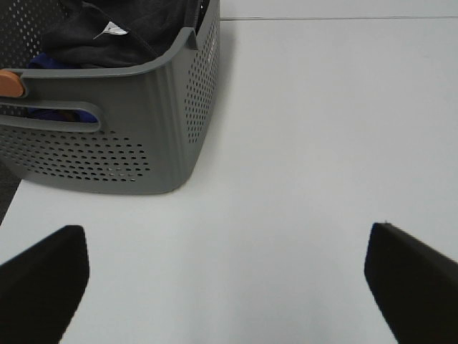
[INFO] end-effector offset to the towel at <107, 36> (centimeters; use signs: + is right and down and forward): [-14, -6, +35]
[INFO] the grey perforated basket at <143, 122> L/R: left
